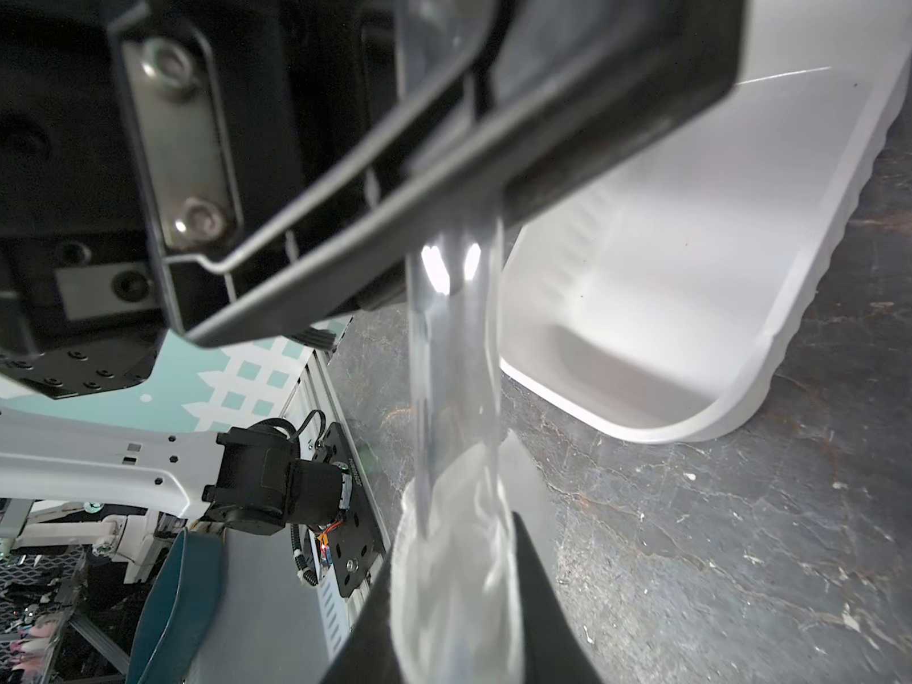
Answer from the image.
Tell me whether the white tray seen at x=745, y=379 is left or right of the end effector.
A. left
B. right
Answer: B. right
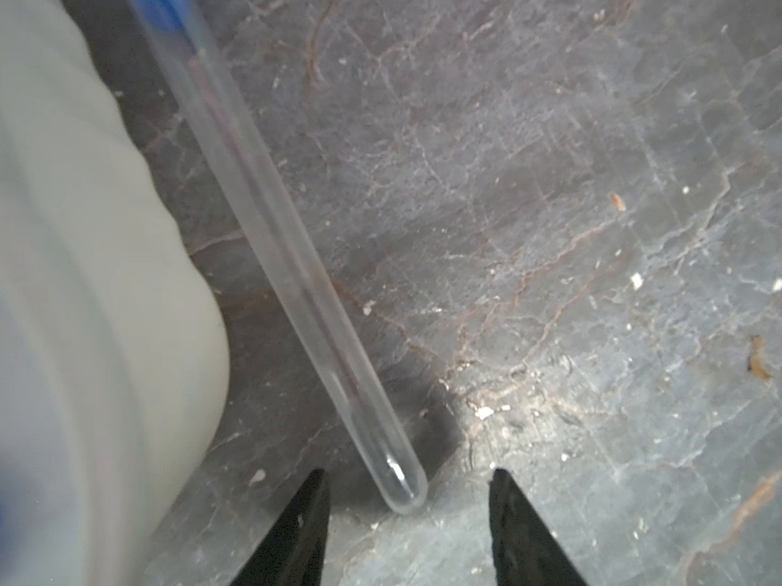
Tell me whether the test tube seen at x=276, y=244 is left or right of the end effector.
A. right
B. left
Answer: B. left
